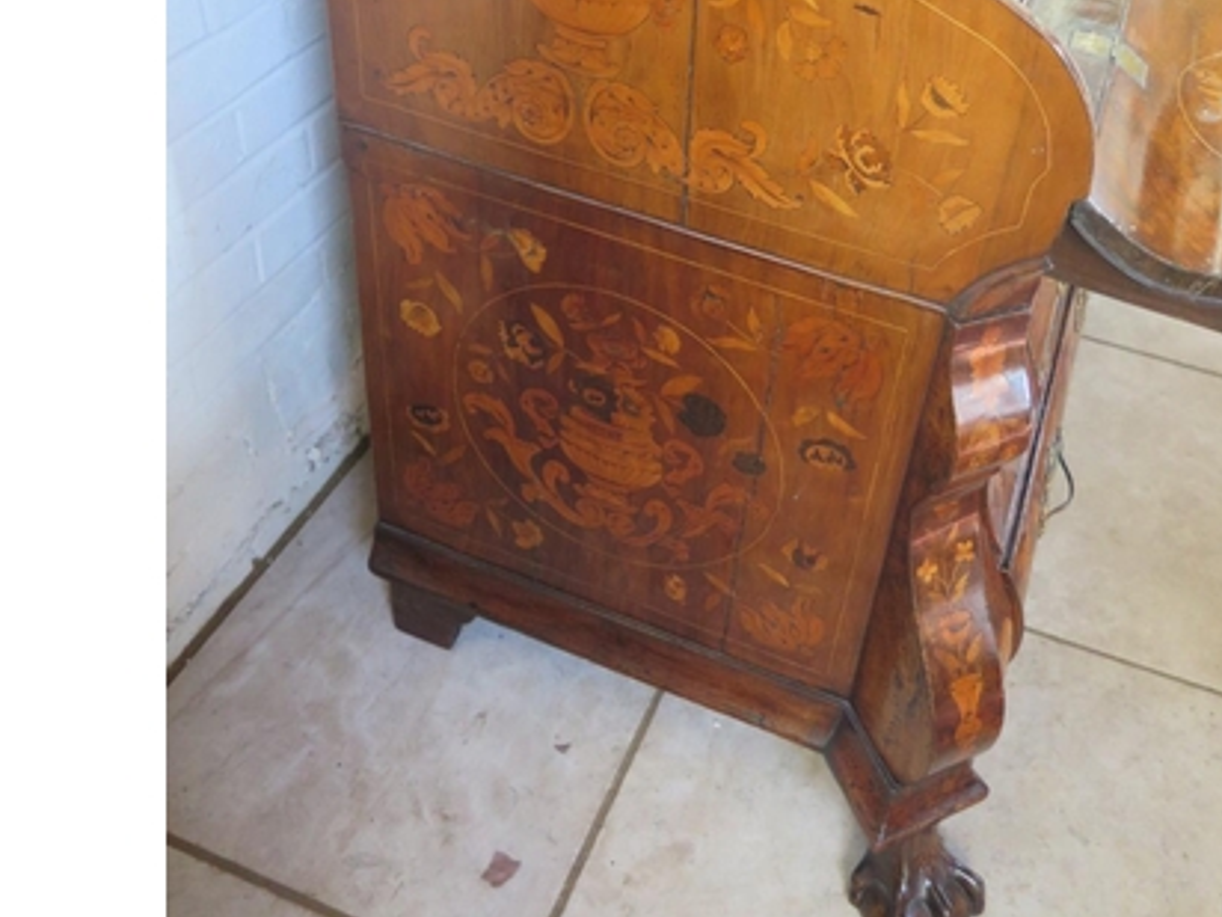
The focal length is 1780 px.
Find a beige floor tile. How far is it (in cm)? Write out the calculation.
Location: (1149, 517)
Endpoints: (1149, 357), (1149, 666)
Apparent span = 666 - 357 = 309 px
Real span ≈ 36.4 cm
Distance = focal length · real span / apparent span = 1780 · 36.4 / 309 = 209.7 cm
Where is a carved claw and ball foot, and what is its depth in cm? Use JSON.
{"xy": [917, 897], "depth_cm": 160.3}
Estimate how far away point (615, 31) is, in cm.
133.0
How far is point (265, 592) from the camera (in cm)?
185.4
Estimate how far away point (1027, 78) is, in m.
1.242
